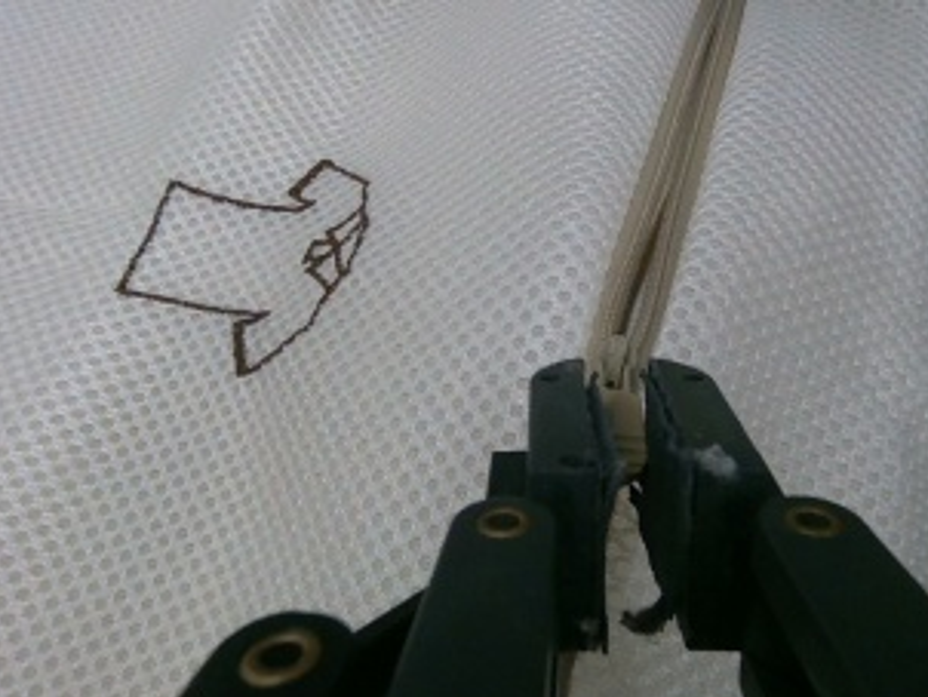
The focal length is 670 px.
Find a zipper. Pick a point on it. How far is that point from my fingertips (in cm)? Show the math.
Where the fingertips would meet: at (619, 413), depth ≈ 11.4 cm
Zipper: at (649, 237), depth ≈ 15.1 cm
Ahead = object depth − fingertip depth = 15.1 − 11.4 = 3.7 cm
Right of the fingertips ≈ 1.0 cm
Down from the fingertips ≈ -3.7 cm
Distance = √(ahead² + right² + down²) = √(3.7² + 1.0² + (-3.7)²) = 5.3 cm
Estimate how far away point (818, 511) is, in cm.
7.1
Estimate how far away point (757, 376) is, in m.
0.147
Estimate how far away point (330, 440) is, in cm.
15.1
